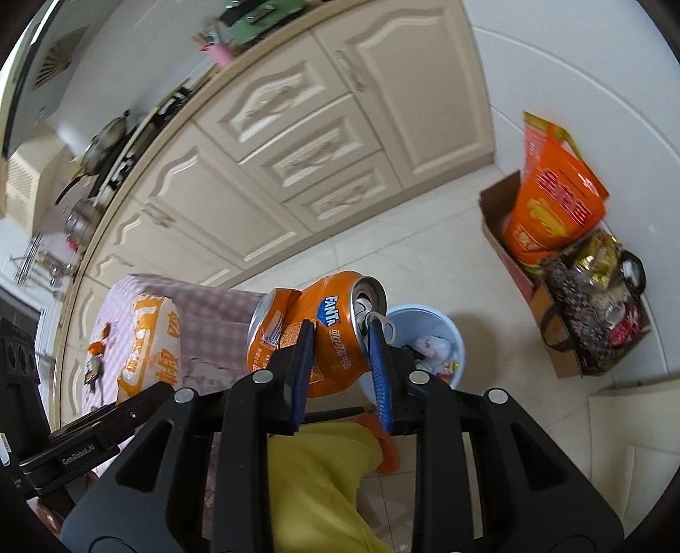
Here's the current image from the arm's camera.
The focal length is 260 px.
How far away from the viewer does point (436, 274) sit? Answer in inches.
Depth: 33.4 inches.
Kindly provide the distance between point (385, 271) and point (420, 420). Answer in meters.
About 0.894 meters, straight-line.
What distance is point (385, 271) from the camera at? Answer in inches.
Point (385, 271) sits about 37.3 inches away.
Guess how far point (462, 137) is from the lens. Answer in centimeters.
Around 77.9 centimeters.
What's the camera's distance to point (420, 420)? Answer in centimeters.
Point (420, 420) sits about 6.4 centimeters away.
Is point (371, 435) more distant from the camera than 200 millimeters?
yes
